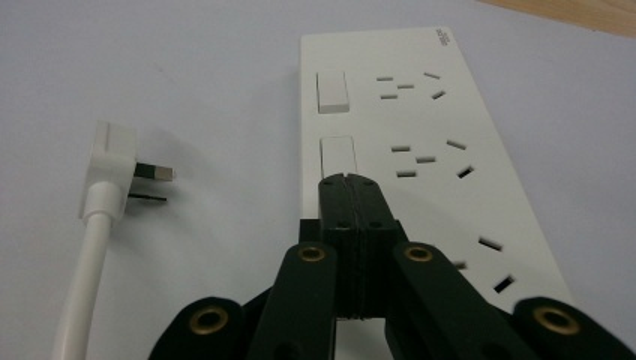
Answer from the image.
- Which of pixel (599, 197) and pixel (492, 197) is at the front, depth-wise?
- pixel (492, 197)
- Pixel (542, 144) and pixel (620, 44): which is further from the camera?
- pixel (620, 44)
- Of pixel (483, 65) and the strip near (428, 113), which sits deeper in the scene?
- pixel (483, 65)
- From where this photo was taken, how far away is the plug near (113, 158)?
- 126 mm
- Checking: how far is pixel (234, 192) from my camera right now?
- 157 mm
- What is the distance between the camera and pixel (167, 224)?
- 149 mm
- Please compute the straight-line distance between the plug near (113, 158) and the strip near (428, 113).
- 132 mm
